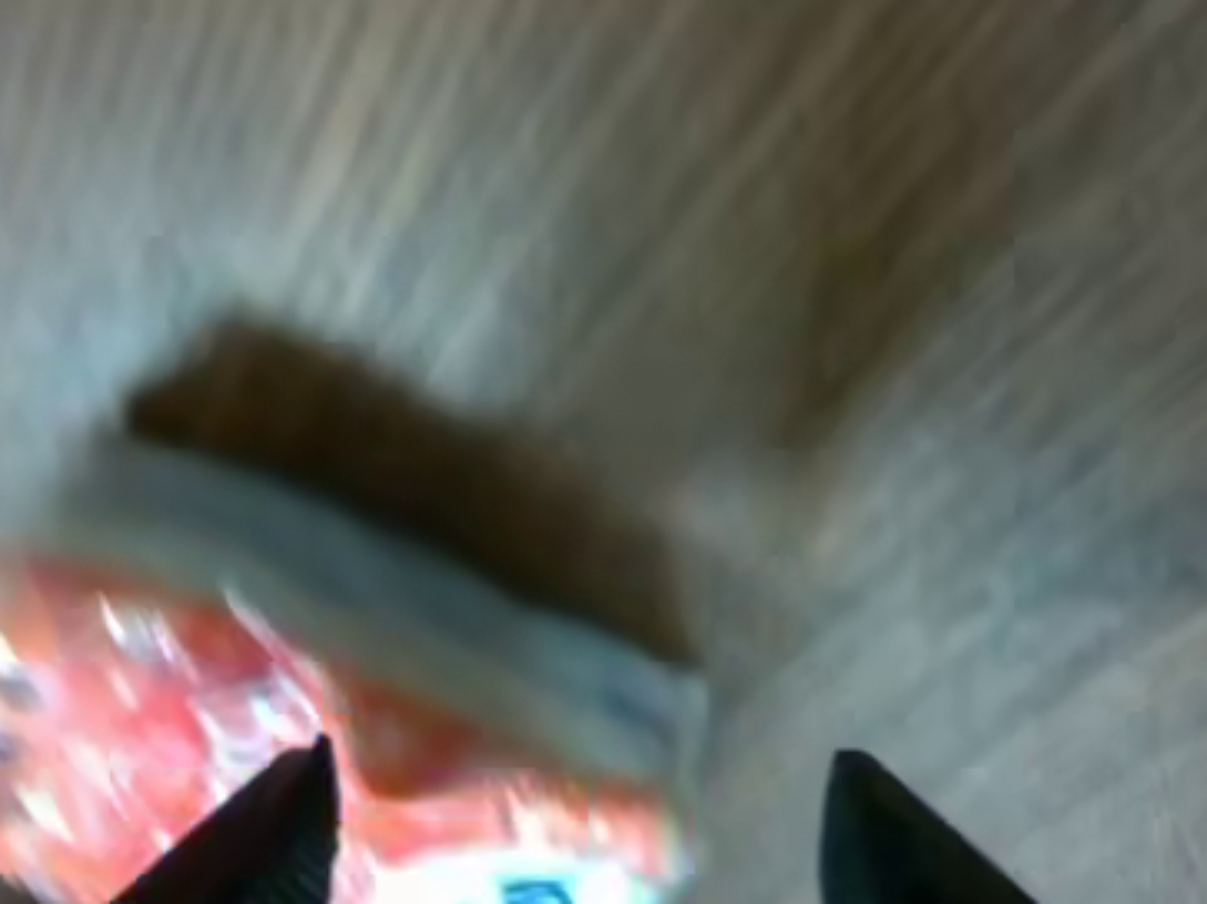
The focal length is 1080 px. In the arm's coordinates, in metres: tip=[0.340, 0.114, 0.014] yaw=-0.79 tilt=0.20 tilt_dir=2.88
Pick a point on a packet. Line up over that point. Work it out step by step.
Packet: at (191, 726)
Spot straight below the gripper: (620, 602)
Offset right in the image ≈ -0.044 m
Offset up in the image ≈ -0.011 m
Image right, in the arm's axes = (cos(yaw), sin(yaw)) = (cos(-0.79), sin(-0.79)) = (0.704, -0.710)
Image up, in the arm's axes = (-sin(yaw), cos(yaw)) = (0.710, 0.704)
Move = offset right × image right + offset up × image up = -0.044 × (0.704, -0.710) + (-0.011) × (0.710, 0.704) = (-0.039, 0.023) m
Goal = tip + move = (0.340, 0.114) + (-0.039, 0.023) = (0.301, 0.137) m
Length of the move = √((-0.039)² + 0.023²) = 0.045 m
Lined up to begin with (within 0.02 m)? 0.045 ≥ 0.02, so no
